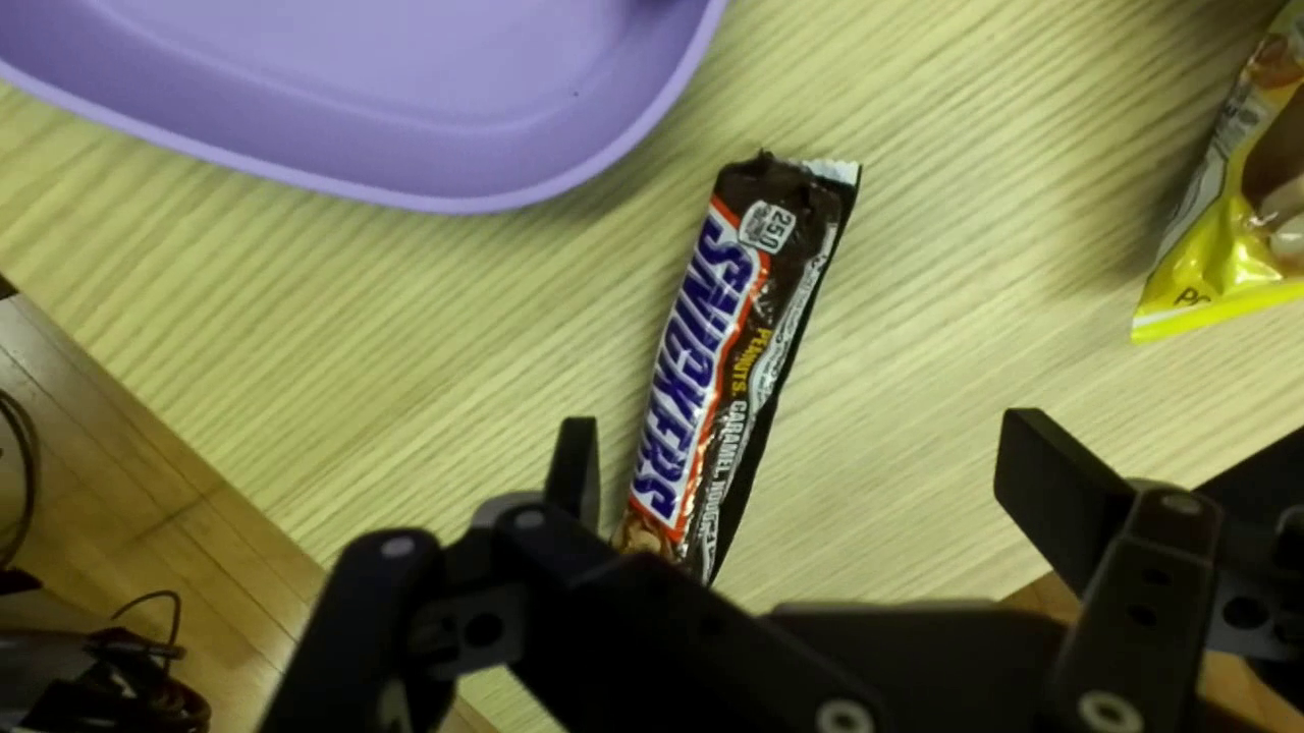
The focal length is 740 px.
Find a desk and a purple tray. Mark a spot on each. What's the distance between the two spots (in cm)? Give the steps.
Desk: pixel (946, 256), depth ≈ 20.4 cm
Purple tray: pixel (437, 200), depth ≈ 16.3 cm
Offset in the image plane ≈ 12.8 cm
Depth offset = 20.4 - 16.3 = 4.1 cm
Total distance = √(offset in the image plane² + depth offset²) = √(12.8² + 4.1²) = 13.4 cm
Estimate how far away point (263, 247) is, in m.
0.196
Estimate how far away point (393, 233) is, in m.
0.196
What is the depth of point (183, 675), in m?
1.130
